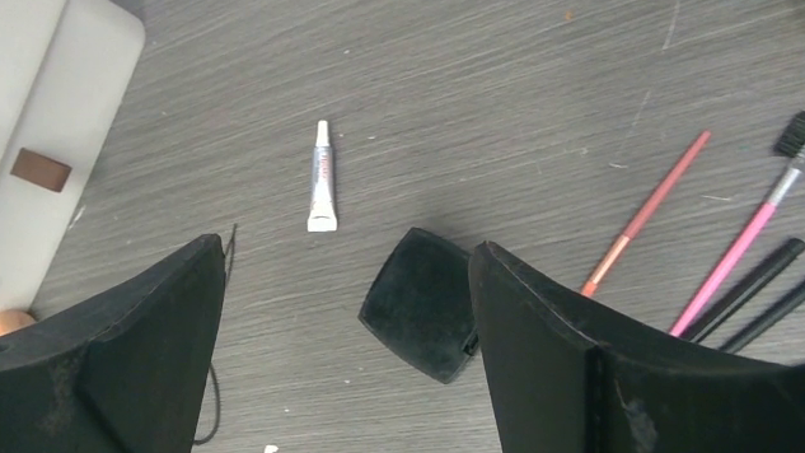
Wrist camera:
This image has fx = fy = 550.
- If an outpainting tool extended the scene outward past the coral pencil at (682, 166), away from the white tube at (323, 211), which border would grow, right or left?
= right
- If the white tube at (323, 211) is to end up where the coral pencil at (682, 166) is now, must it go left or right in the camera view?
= right
